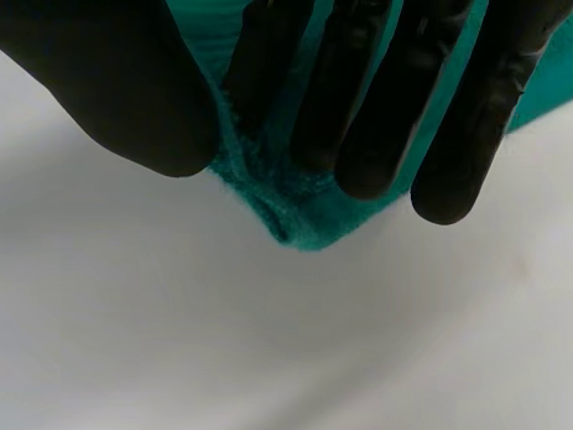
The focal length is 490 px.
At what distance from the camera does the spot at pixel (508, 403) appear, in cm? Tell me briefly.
19.7 cm from the camera.
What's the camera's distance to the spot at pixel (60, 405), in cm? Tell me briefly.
17.5 cm, roughly.
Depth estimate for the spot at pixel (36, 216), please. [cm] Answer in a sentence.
It's about 17.4 cm away.
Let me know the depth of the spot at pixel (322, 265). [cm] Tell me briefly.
Around 18.6 cm.
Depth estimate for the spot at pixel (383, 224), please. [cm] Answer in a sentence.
Its depth is about 18.9 cm.
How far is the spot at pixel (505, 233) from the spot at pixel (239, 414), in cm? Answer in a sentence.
It comes to 12.6 cm.
